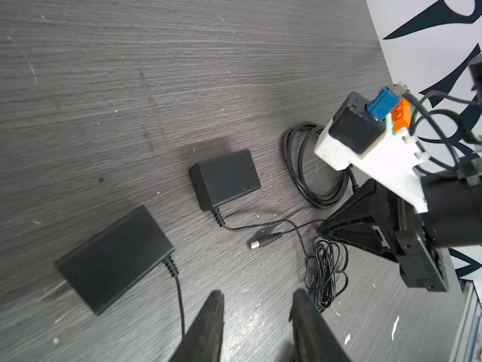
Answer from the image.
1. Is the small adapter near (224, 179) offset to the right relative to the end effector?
no
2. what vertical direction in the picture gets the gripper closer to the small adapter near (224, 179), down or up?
up
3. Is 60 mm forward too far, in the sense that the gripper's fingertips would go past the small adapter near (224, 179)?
no
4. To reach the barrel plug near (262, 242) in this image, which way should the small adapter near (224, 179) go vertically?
down
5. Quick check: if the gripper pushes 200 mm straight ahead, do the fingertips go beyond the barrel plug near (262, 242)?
yes
